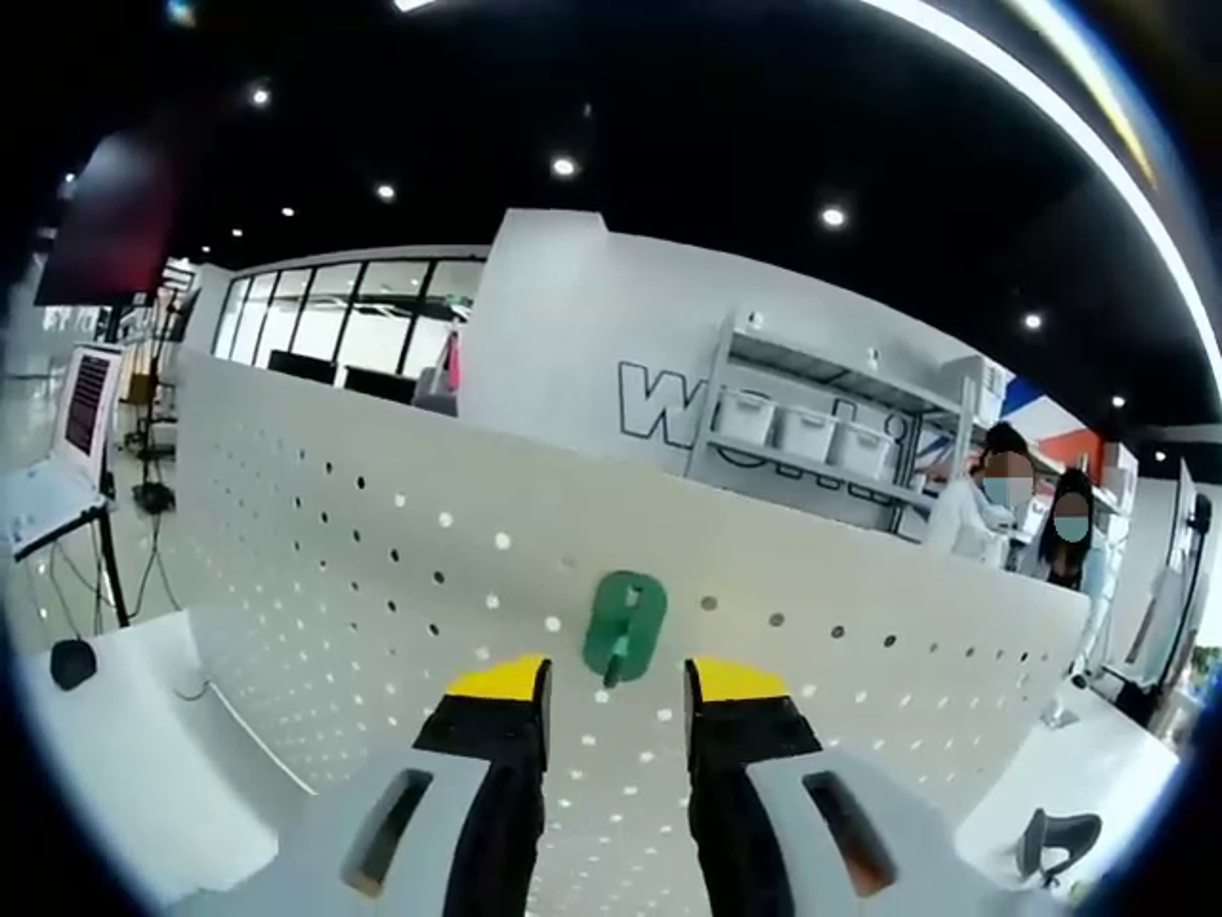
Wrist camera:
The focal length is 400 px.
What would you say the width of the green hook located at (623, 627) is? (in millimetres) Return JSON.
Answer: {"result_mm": 25}
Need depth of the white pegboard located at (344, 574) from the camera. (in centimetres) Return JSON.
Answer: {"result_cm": 16.1}
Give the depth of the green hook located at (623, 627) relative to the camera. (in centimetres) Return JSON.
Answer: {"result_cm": 13.7}
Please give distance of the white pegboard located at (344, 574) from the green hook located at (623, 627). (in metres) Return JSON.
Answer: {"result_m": 0.138}
